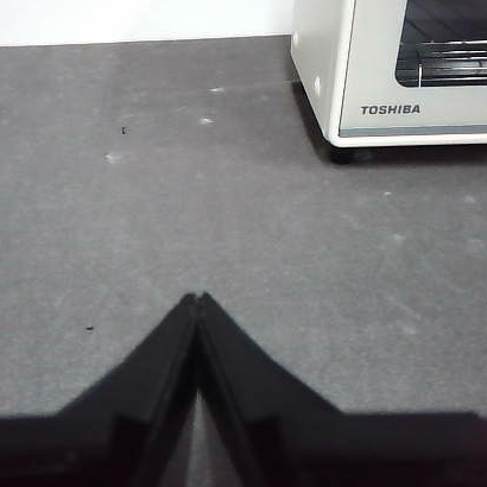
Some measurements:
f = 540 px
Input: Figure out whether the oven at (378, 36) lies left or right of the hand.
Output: Right.
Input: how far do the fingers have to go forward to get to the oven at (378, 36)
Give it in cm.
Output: 26.3 cm.
